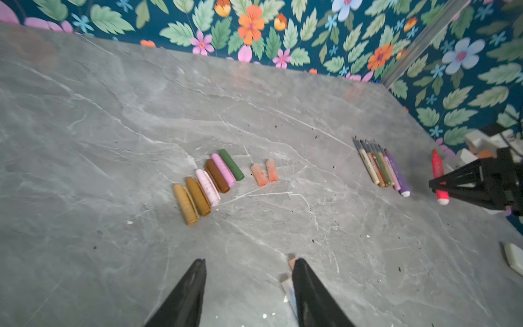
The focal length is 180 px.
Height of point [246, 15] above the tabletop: 3.5 in
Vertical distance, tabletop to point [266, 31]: 2.6 in
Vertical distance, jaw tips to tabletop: 5.9 in
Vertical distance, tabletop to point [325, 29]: 4.1 in
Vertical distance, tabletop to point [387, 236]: 0.0 in
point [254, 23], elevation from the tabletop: 3.1 in
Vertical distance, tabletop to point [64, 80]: 0.0 in
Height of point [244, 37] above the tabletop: 1.7 in
